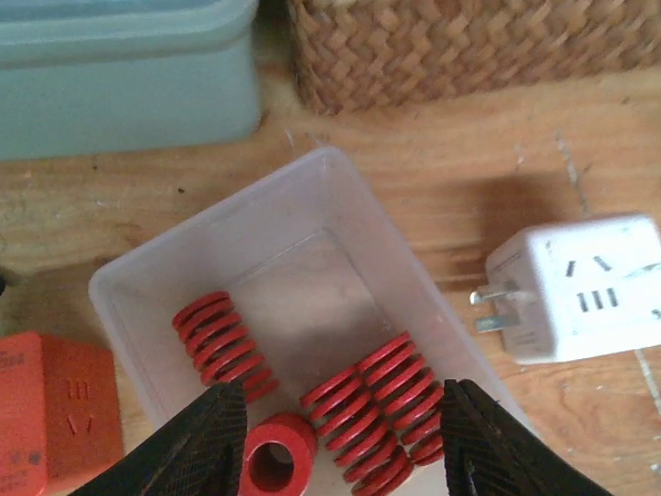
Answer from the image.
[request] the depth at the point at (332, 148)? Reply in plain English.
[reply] Its depth is about 0.173 meters.
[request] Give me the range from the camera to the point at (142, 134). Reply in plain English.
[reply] The camera is 0.223 meters from the point at (142, 134).
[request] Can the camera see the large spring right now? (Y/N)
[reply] Y
